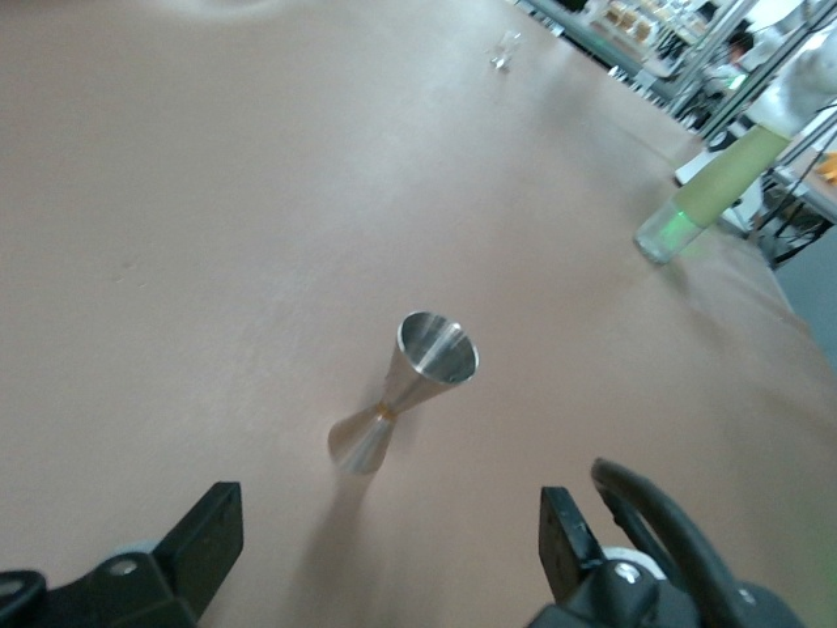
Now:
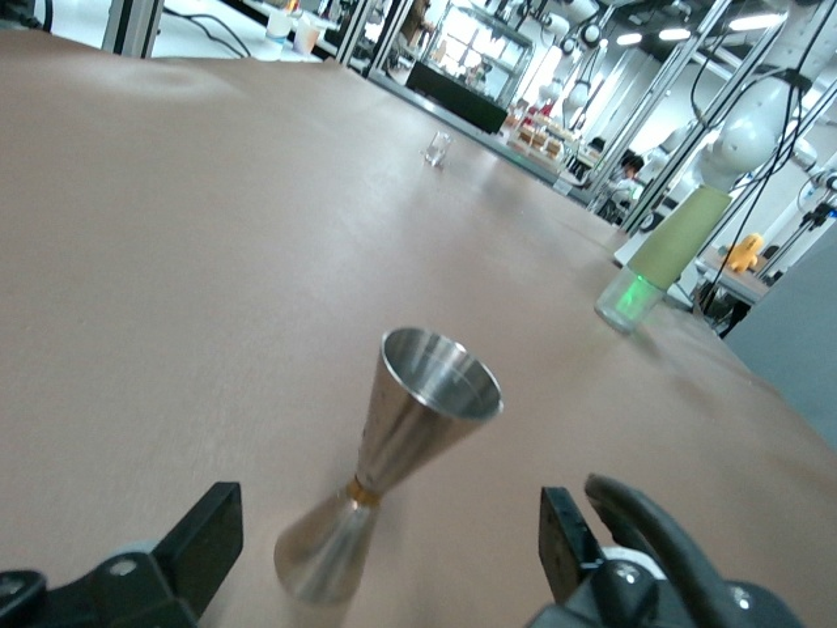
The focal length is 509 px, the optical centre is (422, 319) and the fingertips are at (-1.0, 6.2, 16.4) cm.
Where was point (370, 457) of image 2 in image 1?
[389, 392]
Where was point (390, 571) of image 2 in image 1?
[404, 457]
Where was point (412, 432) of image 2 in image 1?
[414, 384]
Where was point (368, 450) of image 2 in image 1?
[388, 388]
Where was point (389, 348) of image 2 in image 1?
[404, 326]
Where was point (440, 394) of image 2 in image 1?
[436, 360]
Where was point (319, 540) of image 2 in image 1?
[356, 436]
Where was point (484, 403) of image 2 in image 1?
[466, 369]
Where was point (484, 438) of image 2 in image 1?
[493, 364]
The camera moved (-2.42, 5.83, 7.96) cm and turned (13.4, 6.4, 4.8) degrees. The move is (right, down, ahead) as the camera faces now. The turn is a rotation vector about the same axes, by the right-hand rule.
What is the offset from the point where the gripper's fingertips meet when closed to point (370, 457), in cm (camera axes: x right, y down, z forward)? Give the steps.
In image 1: (389, 392)
Lens distortion: small
With the camera's turn undone = (389, 392) rotated by (-13.4, -6.4, -4.8) degrees = (339, 527)
Parallax in y = 527 - 457 = 70 px
Pixels from centre = 527 - 319 = 208 px
Depth = (focal length × move down - pixels from centre × move ahead) / parallax = (509 × 5.83 - 208 × 7.96) / 70 = (2967.47 - 1655.68) / 70 = 1311.79 / 70 = 18.7 cm
Right of the camera = (x - centre x) × depth / focal length = (370 - 422) × 18.7 / 509 = -1.9 cm
Down from the camera = (y - centre y) × depth / focal length = (457 - 319) × 18.7 / 509 = 5.1 cm
Offset = (right, down, depth) - fingertips = (-1.9, 5.1, 18.7) - (-1.0, 6.2, 16.4) = (-0.9, -1.1, 2.3) cm
Between the fingers? no
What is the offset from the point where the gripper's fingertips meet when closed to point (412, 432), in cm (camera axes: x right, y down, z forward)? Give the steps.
In image 1: (414, 384)
Lens distortion: small
With the camera's turn undone = (414, 384) rotated by (-13.4, -6.4, -4.8) degrees = (365, 515)
Parallax in y = 515 - 432 = 83 px
Pixels from centre = 515 - 319 = 196 px
Depth = (focal length × move down - pixels from centre × move ahead) / parallax = (509 × 5.83 - 196 × 7.96) / 83 = (2967.47 - 1560.16) / 83 = 1407.31 / 83 = 17.0 cm
Right of the camera = (x - centre x) × depth / focal length = (412 - 422) × 17.0 / 509 = -0.3 cm
Down from the camera = (y - centre y) × depth / focal length = (432 - 319) × 17.0 / 509 = 3.8 cm
Offset = (right, down, depth) - fingertips = (-0.3, 3.8, 17.0) - (-1.0, 6.2, 16.4) = (0.7, -2.4, 0.6) cm
Between the fingers? no
